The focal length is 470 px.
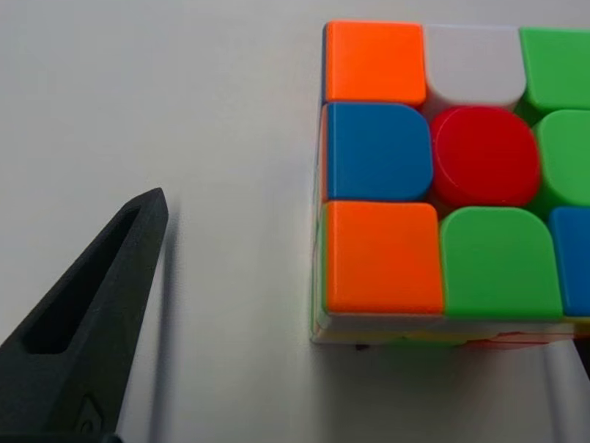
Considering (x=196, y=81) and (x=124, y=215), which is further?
(x=196, y=81)

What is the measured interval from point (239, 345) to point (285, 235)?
0.033 meters

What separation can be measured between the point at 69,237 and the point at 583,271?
0.130 metres

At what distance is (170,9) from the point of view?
0.167 meters

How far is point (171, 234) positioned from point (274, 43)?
0.242 feet

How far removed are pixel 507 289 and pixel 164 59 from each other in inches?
5.26

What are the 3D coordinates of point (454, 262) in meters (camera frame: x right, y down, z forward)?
(0.025, 0.006, 0.073)

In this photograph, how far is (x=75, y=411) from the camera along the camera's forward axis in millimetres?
71

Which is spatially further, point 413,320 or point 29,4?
point 29,4

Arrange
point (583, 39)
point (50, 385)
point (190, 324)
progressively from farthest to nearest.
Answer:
point (190, 324) > point (583, 39) > point (50, 385)

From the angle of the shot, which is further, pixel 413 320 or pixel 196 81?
pixel 196 81

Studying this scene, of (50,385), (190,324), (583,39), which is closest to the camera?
(50,385)

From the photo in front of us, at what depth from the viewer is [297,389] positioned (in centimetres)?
12.4

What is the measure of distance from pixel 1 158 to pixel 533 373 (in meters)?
0.168

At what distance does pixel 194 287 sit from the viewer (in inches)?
5.28

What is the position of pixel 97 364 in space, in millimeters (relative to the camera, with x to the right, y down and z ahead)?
(-32, 23, 79)

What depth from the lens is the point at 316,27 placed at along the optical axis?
16.4 centimetres

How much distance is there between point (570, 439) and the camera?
0.119m

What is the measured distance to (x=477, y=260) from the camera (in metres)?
0.073

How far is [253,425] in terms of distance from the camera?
12.2 centimetres

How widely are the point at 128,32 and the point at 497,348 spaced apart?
0.505 feet

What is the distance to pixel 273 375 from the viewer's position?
12.6 cm

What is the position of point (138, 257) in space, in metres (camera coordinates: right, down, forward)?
(-0.033, 0.007, 0.101)
